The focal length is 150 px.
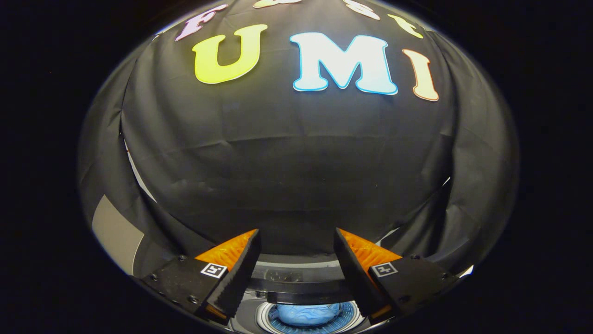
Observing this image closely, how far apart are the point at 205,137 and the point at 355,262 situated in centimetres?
64.6

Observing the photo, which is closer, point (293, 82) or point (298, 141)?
point (293, 82)

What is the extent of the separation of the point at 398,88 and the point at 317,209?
717 millimetres

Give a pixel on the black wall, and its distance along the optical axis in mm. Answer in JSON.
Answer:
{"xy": [287, 176], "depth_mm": 616}

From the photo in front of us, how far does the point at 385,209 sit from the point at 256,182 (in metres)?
0.676

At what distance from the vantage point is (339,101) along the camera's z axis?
47.0cm

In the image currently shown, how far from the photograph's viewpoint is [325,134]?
1.763ft

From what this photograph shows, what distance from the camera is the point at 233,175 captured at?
60.1cm

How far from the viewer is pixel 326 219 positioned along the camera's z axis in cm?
68.2

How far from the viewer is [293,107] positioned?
49.0 centimetres

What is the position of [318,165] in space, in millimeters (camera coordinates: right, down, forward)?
(71, -15, 597)

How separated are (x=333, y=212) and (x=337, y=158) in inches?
11.82

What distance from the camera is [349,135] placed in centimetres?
53.7

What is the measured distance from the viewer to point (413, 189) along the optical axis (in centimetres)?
64.7

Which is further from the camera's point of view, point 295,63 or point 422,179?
point 422,179

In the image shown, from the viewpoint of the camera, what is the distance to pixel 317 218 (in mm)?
680

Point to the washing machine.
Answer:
(296,285)

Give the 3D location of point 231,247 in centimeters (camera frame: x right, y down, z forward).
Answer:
(-6.5, 8.5, 11.0)

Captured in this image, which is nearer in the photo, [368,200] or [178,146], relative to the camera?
[178,146]
